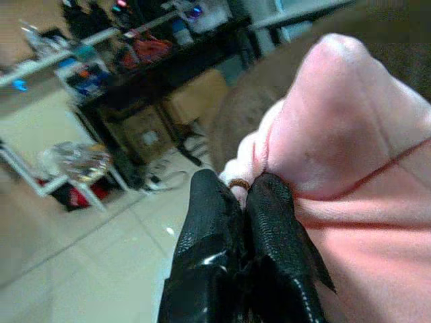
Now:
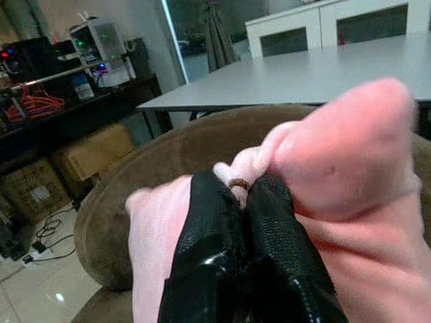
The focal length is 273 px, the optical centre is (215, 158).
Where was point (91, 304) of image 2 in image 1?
hidden
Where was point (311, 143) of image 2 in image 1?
moved
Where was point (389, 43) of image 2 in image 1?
out of view
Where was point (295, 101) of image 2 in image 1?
out of view
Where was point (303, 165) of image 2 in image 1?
moved
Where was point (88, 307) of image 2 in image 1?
hidden
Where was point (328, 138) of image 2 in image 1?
moved
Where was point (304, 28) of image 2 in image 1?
out of view
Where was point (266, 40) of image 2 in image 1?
out of view
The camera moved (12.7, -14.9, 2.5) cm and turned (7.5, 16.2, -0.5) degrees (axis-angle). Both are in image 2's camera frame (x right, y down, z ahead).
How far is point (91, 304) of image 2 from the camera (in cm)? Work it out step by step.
In image 1: hidden, so can't triangulate
Depth ≈ 69.3 cm
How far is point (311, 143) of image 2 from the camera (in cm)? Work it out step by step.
In image 1: it moved, so can't triangulate
Depth ≈ 8.4 cm
